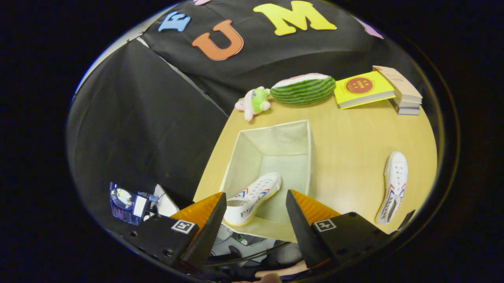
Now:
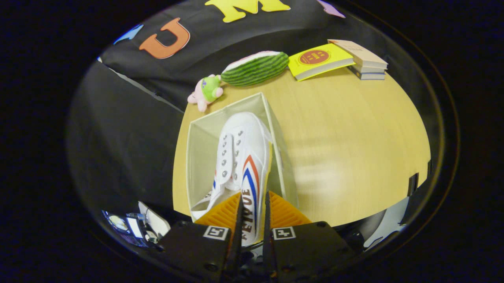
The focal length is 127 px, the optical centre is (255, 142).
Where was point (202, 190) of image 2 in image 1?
[234, 191]
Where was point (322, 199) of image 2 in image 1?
hidden
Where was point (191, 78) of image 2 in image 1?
[241, 85]
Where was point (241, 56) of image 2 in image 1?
[290, 72]
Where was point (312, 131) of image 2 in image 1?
[342, 159]
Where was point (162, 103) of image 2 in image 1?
[209, 102]
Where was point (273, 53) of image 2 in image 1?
[321, 76]
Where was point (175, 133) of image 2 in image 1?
[216, 132]
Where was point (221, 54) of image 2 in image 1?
[272, 67]
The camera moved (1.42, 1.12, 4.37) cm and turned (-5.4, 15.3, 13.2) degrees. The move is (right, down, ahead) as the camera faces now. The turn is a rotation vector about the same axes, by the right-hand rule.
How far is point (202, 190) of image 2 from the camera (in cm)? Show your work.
Match in image 1: (234, 191)
Lens distortion: too large to triangulate
Estimated depth ≈ 24.5 cm
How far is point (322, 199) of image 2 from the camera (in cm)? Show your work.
Match in image 1: hidden, so can't triangulate
Estimated depth ≈ 26.2 cm
